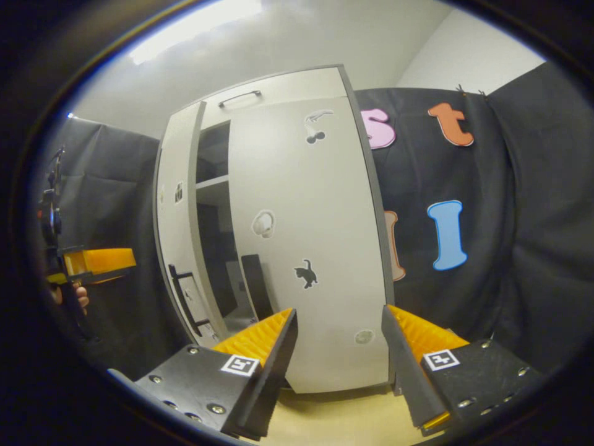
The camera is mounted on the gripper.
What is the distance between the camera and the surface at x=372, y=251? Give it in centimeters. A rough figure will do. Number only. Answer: 28
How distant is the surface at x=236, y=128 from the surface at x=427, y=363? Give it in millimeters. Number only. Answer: 450
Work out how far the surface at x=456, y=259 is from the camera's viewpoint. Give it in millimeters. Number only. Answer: 602
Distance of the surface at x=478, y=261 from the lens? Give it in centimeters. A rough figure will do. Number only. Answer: 56
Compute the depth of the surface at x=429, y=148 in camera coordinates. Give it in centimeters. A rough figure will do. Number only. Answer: 63
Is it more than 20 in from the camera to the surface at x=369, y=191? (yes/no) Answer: no
